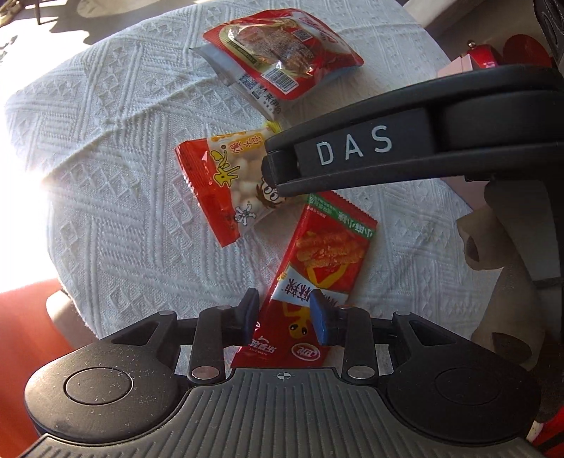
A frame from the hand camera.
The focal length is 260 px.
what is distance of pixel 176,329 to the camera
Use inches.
approximately 3.5in
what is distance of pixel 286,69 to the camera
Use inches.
approximately 6.6in
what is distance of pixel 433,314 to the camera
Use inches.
approximately 8.8in
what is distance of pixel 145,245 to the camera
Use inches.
approximately 5.9in
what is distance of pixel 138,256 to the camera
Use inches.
approximately 5.8in
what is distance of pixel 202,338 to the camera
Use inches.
approximately 3.1in
